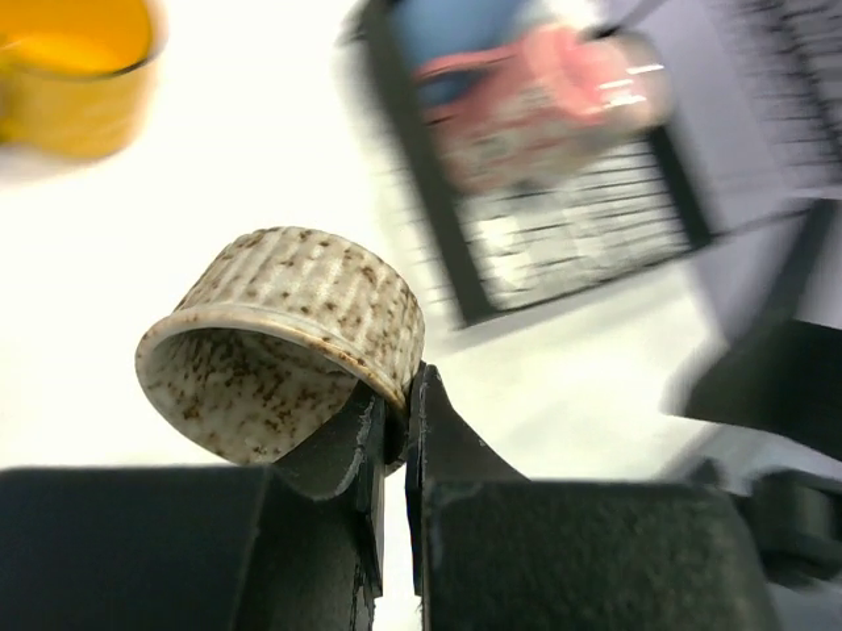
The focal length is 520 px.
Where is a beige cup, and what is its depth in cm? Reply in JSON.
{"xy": [296, 314], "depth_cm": 11.1}
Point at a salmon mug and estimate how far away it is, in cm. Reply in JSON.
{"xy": [557, 99], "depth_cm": 35.6}
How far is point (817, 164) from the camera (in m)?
0.599
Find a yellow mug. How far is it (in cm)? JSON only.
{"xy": [76, 58], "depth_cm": 29.9}
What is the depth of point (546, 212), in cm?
51.7
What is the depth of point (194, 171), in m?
0.346
